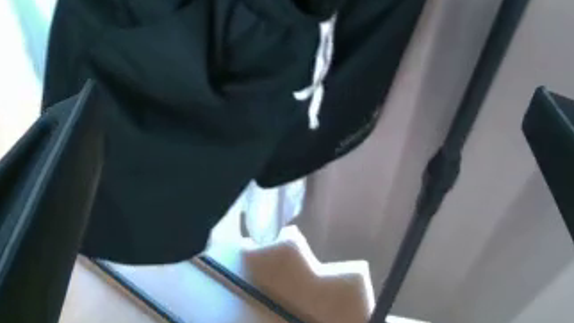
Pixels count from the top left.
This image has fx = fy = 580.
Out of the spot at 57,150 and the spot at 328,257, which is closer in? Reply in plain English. Closer: the spot at 57,150
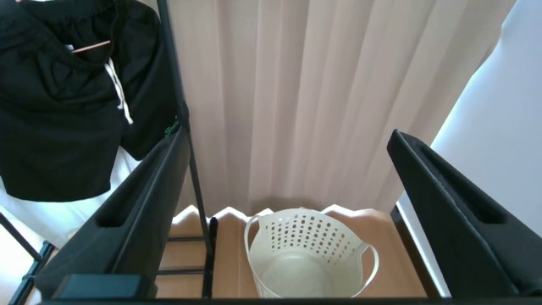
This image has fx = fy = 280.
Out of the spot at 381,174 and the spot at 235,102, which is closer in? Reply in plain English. Closer: the spot at 235,102
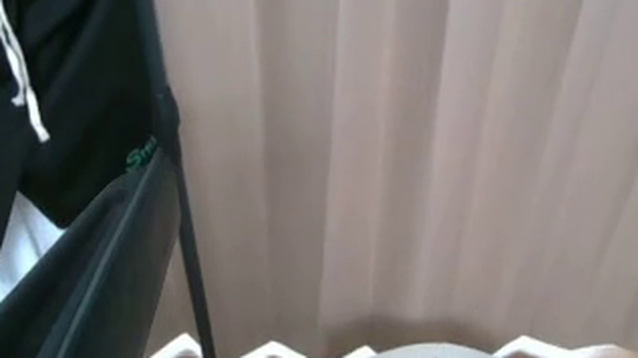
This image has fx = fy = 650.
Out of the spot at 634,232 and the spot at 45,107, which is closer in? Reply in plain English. Closer: the spot at 45,107
